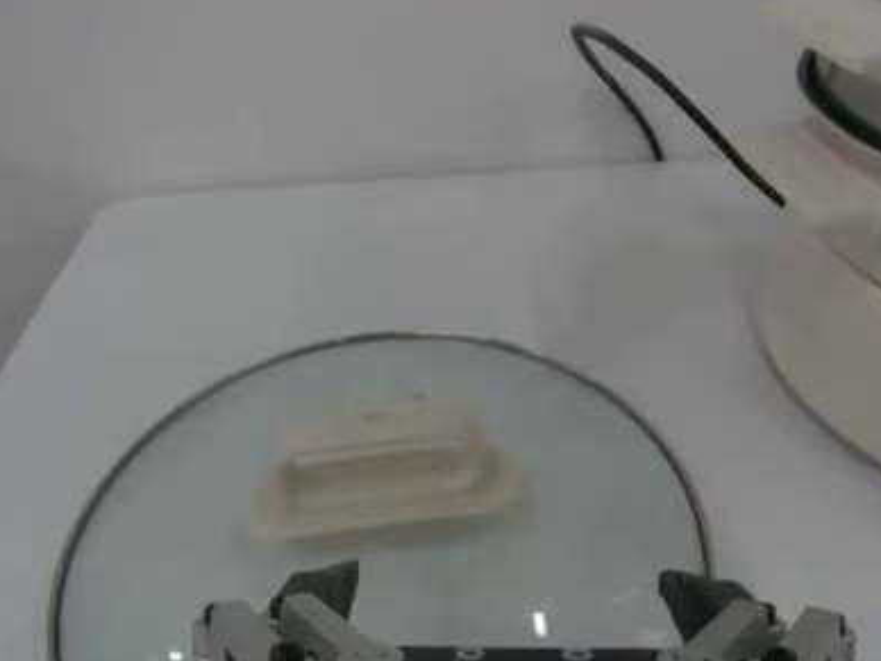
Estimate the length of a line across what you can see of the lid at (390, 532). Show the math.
True size ~ 29.1 cm
Edge pixels: (52, 660), (653, 434)
Size in pixels = sqrt((653 - 52)**2 + (660 - 434)**2) = 642 px
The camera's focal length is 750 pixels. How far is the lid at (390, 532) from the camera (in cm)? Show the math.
Depth = focal length * true size / size in pixels = 750 * 29.1 / 642 = 34.0 cm
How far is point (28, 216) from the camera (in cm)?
59.2
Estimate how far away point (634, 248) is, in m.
0.533
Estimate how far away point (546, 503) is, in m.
0.354
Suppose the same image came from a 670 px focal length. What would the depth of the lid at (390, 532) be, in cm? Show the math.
Depth = focal length * true size / size in pixels = 670 * 29.1 / 642 = 30.4 cm
